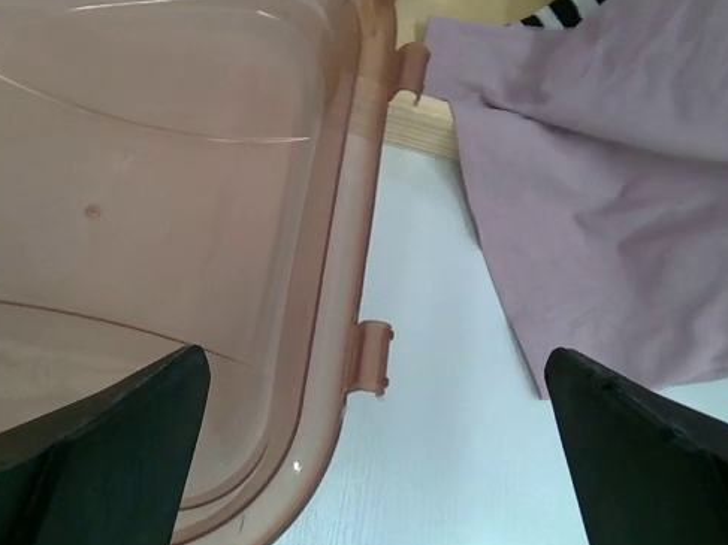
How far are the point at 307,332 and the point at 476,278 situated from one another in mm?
179

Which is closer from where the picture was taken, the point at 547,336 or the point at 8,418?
the point at 8,418

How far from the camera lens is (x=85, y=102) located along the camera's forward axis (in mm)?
408

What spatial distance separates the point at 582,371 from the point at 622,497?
0.097 ft

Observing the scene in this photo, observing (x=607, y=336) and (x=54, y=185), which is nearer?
(x=54, y=185)

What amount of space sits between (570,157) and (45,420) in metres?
0.437

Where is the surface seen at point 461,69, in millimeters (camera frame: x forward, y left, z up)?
(477, -80, 166)

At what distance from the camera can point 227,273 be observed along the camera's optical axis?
398 mm

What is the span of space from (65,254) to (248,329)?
4.87 inches

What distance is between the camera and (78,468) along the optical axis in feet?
0.286

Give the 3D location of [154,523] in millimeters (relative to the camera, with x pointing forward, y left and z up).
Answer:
(114, 41, -49)

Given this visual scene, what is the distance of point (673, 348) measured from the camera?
0.436m

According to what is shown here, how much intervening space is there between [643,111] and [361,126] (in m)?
0.226

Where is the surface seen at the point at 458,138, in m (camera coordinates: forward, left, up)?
(0.450, -0.073, 0.104)

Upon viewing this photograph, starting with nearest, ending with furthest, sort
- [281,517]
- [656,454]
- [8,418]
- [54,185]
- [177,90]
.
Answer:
1. [656,454]
2. [281,517]
3. [8,418]
4. [54,185]
5. [177,90]

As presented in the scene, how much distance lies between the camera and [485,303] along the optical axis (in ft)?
1.468

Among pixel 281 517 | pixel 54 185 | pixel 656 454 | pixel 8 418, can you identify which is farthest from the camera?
pixel 54 185

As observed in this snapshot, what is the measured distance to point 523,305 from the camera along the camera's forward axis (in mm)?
455

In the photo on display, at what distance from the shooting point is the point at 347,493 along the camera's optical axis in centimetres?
37.6

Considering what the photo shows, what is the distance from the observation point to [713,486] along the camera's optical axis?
73mm

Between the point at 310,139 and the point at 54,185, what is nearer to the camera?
the point at 54,185

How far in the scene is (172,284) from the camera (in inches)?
15.22

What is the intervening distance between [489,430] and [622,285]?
0.533 feet
